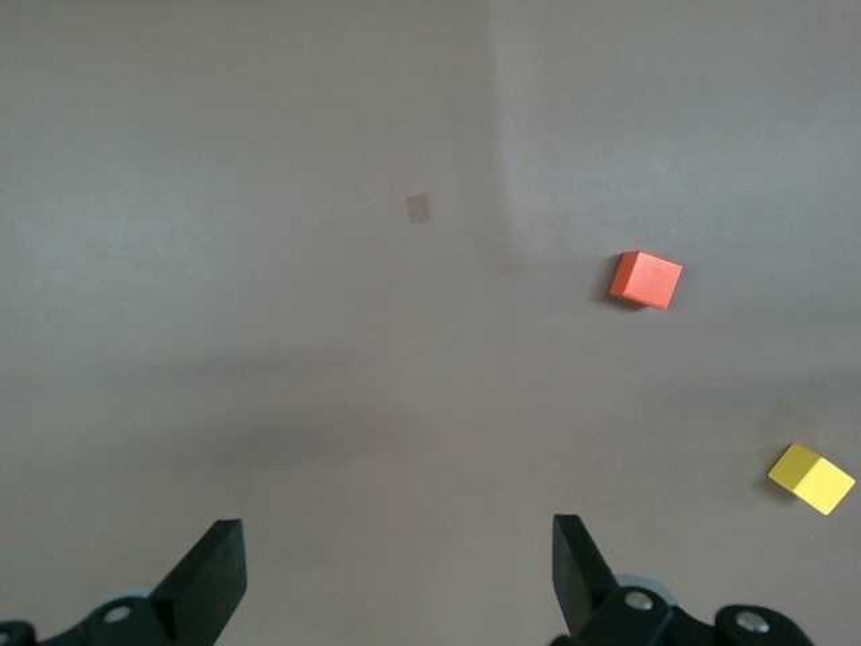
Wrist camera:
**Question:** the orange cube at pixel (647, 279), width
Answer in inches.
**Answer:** Just about 2.4 inches.

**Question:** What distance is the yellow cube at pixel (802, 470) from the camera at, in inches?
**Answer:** Approximately 22.6 inches.

